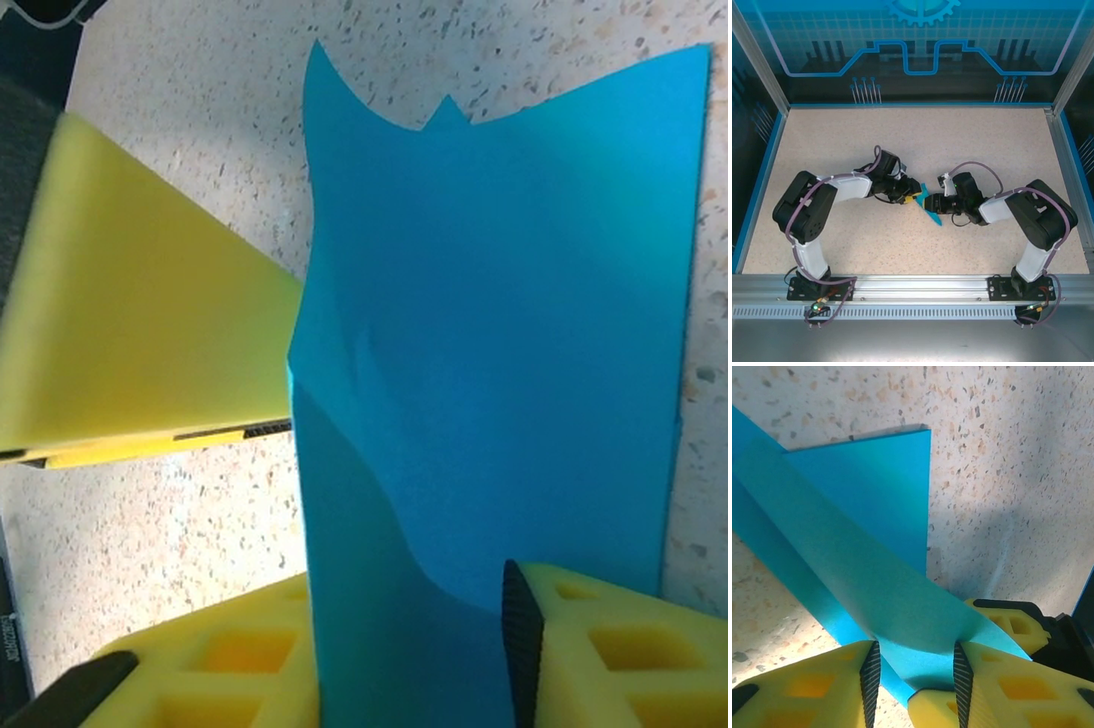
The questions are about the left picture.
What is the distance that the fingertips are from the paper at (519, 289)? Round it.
about 6 centimeters

